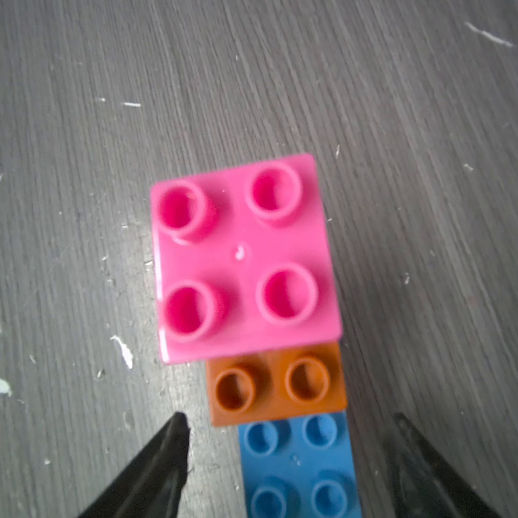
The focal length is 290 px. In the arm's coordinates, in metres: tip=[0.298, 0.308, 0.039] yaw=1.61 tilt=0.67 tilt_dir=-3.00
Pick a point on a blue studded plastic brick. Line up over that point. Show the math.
Blue studded plastic brick: pixel (296, 454)
Going straight down, the gripper lands at: (299, 426)
Error right in the picture ≈ 0.001 m
Error up in the picture ≈ -0.001 m
Picture right, in the arm's axes = (cos(yaw), sin(yaw)) = (cos(1.61), sin(1.61)) = (-0.039, 0.999)
Picture up, in the arm's axes = (-sin(yaw), cos(yaw)) = (-0.999, -0.039)
Move = error right · picture right + error up · picture up = 0.001 · (-0.039, 0.999) + (-0.001) · (-0.999, -0.039) = (0.001, 0.001) m
Target = tip + move = (0.298, 0.308) + (0.001, 0.001) = (0.299, 0.309) m
Distance to move = √(0.001² + 0.001²) = 0.001 m
Lined up before moving (within 0.02 m)? 0.001 < 0.02, so yes
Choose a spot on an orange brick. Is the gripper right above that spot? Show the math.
Orange brick: pixel (270, 385)
Going straight down, the gripper lands at: (299, 426)
Error right in the picture ≈ -0.004 m
Error up in the picture ≈ 0.018 m
Picture right, in the arm's axes = (cos(yaw), sin(yaw)) = (cos(1.61), sin(1.61)) = (-0.039, 0.999)
Picture up, in the arm's axes = (-sin(yaw), cos(yaw)) = (-0.999, -0.039)
Move = error right · picture right + error up · picture up = -0.004 · (-0.039, 0.999) + 0.018 · (-0.999, -0.039) = (-0.018, -0.005) m
Target = tip + move = (0.298, 0.308) + (-0.018, -0.005) = (0.280, 0.303) m
Distance to move = √((-0.018)² + (-0.005)²) = 0.019 m
Lined up (within 0.02 m)? 0.019 < 0.02, so yes
